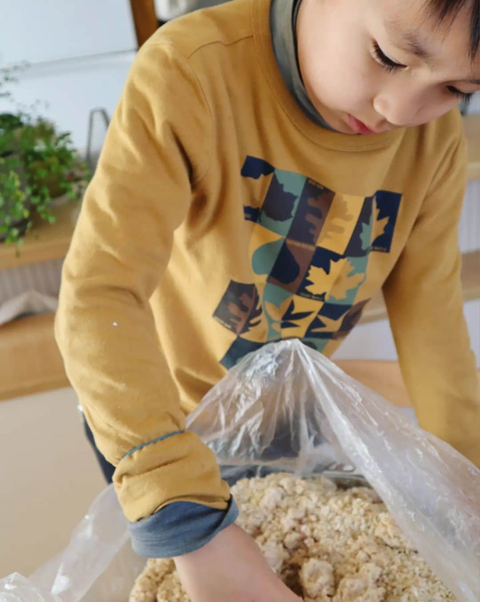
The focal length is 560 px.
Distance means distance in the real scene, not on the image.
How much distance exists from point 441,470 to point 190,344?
0.83 feet

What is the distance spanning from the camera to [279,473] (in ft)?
1.77

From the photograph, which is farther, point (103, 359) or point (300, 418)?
point (300, 418)

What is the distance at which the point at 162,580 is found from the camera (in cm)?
45

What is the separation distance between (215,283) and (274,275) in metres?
0.06

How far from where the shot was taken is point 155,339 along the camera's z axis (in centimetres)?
37

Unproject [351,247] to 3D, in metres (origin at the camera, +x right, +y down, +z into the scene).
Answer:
(0.10, -0.05, 0.51)

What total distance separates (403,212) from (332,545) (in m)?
0.30

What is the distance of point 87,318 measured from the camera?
34 centimetres

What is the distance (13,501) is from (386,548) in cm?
67

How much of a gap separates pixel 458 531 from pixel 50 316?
695 mm

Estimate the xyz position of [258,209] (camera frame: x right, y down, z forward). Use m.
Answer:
(0.02, -0.08, 0.48)

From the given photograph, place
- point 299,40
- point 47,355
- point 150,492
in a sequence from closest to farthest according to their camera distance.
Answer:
point 150,492
point 299,40
point 47,355

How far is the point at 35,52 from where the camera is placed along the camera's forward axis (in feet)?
2.73

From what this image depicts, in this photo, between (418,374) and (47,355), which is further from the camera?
(47,355)

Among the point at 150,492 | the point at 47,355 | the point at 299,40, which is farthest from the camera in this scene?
the point at 47,355

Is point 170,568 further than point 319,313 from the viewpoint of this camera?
No

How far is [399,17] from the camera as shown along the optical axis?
11.3 inches

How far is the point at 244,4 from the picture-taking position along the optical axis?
0.43 meters

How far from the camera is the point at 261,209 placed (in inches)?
18.8

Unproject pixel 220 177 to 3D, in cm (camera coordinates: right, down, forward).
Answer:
(-2, -10, 43)

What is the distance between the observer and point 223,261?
0.47 meters

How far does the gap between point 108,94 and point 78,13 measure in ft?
0.43
